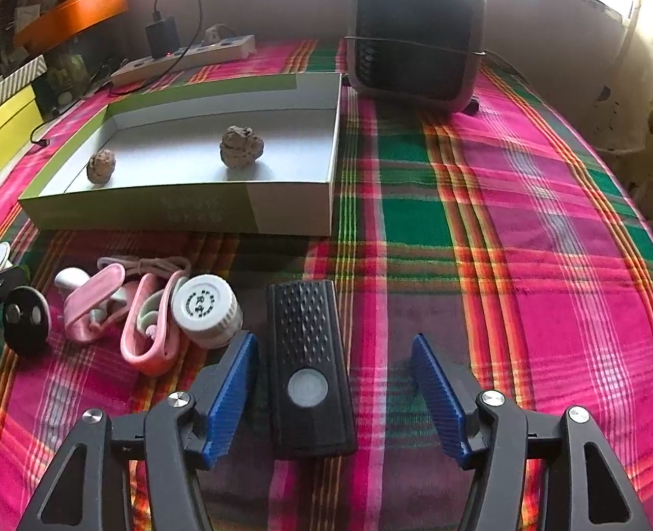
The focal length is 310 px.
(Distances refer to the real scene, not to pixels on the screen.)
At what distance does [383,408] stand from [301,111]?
22.9 centimetres

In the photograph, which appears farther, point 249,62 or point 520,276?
point 249,62

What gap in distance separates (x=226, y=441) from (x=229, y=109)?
258mm

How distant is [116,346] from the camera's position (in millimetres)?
124

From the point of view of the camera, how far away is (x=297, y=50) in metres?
0.392

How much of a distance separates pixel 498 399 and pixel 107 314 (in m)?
0.165

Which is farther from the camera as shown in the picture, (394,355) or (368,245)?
(368,245)

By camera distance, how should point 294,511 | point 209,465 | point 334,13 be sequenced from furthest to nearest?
point 334,13 → point 294,511 → point 209,465

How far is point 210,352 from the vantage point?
0.125 metres

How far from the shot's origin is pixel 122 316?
12.6cm

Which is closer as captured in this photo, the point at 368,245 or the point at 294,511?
the point at 294,511

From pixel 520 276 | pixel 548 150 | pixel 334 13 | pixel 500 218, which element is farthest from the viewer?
pixel 334 13

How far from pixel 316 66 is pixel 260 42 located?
21.9 cm

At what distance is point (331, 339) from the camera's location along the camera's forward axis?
105 mm

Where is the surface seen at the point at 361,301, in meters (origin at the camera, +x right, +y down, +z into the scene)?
(0.015, 0.016, 0.138)

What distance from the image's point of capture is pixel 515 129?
241 mm

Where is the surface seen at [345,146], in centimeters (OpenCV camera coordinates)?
(1.4, -8.4, 21.2)

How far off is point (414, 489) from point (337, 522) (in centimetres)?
3.0

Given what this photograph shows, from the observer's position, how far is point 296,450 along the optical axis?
0.083 metres

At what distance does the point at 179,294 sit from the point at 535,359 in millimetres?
160

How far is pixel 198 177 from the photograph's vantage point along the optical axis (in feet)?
0.637

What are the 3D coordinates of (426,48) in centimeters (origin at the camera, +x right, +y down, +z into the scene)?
(7.9, -17.3, 19.6)

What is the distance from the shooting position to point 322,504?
3.44 inches
